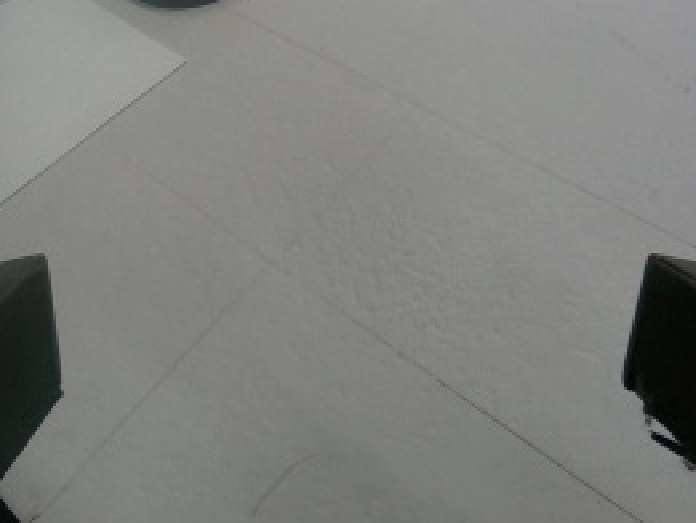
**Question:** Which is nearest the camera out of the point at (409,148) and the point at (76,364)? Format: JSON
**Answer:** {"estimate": "point at (76,364)"}

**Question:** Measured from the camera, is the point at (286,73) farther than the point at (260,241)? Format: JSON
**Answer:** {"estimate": true}

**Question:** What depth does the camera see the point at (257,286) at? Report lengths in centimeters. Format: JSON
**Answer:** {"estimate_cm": 19.5}

